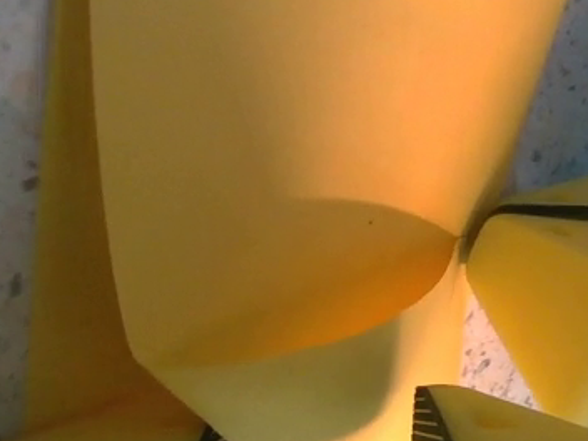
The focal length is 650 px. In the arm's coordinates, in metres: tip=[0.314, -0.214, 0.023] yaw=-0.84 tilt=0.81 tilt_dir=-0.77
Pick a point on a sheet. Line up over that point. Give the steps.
Sheet: at (319, 25)
Where the gripper would land: (289, 385)
Offset right in the picture ≈ 0.011 m
Offset up in the picture ≈ 0.052 m
Picture right, in the arm's axes = (cos(yaw), sin(yaw)) = (cos(-0.84), sin(-0.84)) = (0.667, -0.745)
Picture up, in the arm's axes = (-sin(yaw), cos(yaw)) = (0.745, 0.667)
Move = offset right × picture right + offset up × picture up = 0.011 × (0.667, -0.745) + 0.052 × (0.745, 0.667) = (0.046, 0.026) m
Target = tip + move = (0.314, -0.214) + (0.046, 0.026) = (0.360, -0.188) m
Length of the move = √(0.046² + 0.026²) = 0.053 m
Lined up to begin with (within 0.02 m)? 0.053 ≥ 0.02, so no
